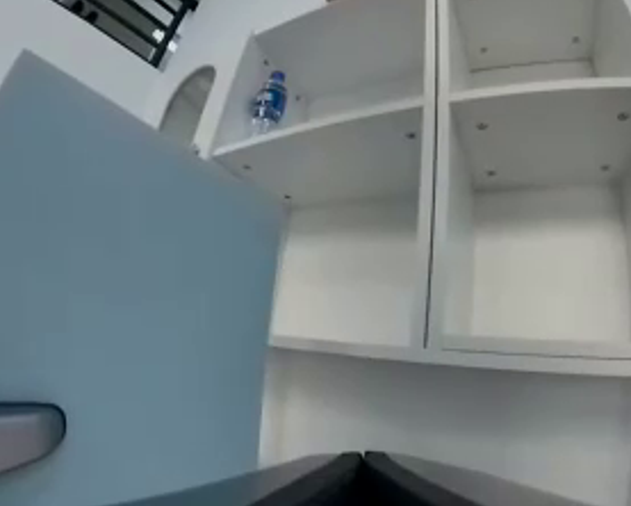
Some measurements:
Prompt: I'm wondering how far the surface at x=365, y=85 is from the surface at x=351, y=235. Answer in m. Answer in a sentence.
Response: The real-world distance between the surface at x=351, y=235 and the surface at x=365, y=85 is approximately 0.383 metres.

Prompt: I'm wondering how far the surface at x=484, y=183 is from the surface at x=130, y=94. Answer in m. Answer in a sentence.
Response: The real-world distance between the surface at x=130, y=94 and the surface at x=484, y=183 is approximately 2.171 metres.

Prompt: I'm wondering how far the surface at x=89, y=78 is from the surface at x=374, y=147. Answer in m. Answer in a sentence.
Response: The real-world distance between the surface at x=374, y=147 and the surface at x=89, y=78 is approximately 2.042 metres.

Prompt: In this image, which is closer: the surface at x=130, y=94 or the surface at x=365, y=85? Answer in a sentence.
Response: For the surface at x=130, y=94 versus the surface at x=365, y=85, closer to the camera is the surface at x=365, y=85.

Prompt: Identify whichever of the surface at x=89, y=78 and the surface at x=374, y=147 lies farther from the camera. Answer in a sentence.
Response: Between the surface at x=89, y=78 and the surface at x=374, y=147, the more distant from the lens is the surface at x=89, y=78.

